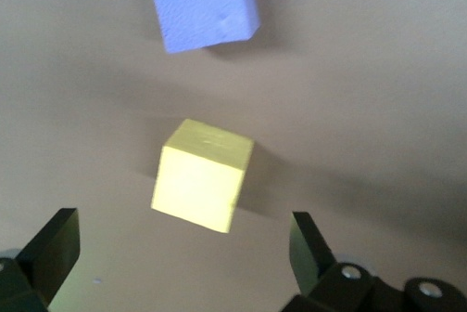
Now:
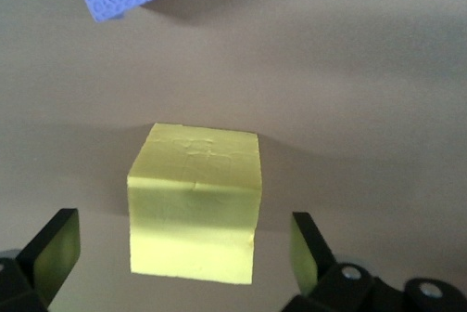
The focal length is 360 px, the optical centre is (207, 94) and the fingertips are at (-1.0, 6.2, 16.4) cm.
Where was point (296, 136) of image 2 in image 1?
[279, 147]
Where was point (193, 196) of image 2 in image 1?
[200, 166]
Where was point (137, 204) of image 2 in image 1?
[165, 164]
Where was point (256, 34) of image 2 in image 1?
[265, 73]
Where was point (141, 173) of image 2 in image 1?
[171, 145]
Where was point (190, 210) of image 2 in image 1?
[197, 175]
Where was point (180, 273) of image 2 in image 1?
[182, 215]
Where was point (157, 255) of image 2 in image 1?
[170, 200]
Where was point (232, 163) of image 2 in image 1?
[230, 153]
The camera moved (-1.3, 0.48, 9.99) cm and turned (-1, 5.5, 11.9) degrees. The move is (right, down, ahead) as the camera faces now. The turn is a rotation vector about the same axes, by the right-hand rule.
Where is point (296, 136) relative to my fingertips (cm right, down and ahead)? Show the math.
In image 1: (279, 147)
Lens distortion: small
Without the rotation = (279, 147) rotated by (1, -5.5, -11.9) degrees = (252, 128)
Disparity in x = 252 - 296 = -44 px
Pixels from centre = 252 - 207 = 45 px
Depth = (focal length × move right - pixels from centre × move ahead) / disparity = (360 × (-1.3) - 45 × 9.99) / (-44) = (-468 - 449.55) / (-44) = -917.55 / (-44) = 20.9 cm
Right of the camera = (x - centre x) × depth / focal length = (296 - 207) × 20.9 / 360 = 5.2 cm
Down from the camera = (y - centre y) × depth / focal length = (136 - 94) × 20.9 / 360 = 2.4 cm
Offset = (right, down, depth) - fingertips = (5.2, 2.4, 20.9) - (-1.0, 6.2, 16.4) = (6.2, -3.8, 4.5) cm
If I closed now, would that point be between the fingertips? no
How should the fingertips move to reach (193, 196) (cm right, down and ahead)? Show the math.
In image 1: (200, 166)
Lens distortion: small
Without the rotation = (200, 166) rotated by (1, -5.5, -11.9) degrees = (180, 163)
Disparity in y = 163 - 196 = -33 px
Pixels from centre = 163 - 94 = 69 px
Depth = (focal length × move down - pixels from centre × move ahead) / disparity = (360 × 0.48 - 69 × 9.99) / (-33) = (172.8 - 689.31) / (-33) = -516.51 / (-33) = 15.7 cm
Right of the camera = (x - centre x) × depth / focal length = (193 - 207) × 15.7 / 360 = -0.6 cm
Down from the camera = (y - centre y) × depth / focal length = (196 - 94) × 15.7 / 360 = 4.4 cm
Offset = (right, down, depth) - fingertips = (-0.6, 4.4, 15.7) - (-1.0, 6.2, 16.4) = (0.4, -1.8, -0.7) cm
If I closed now, would that point be between the fingertips? no
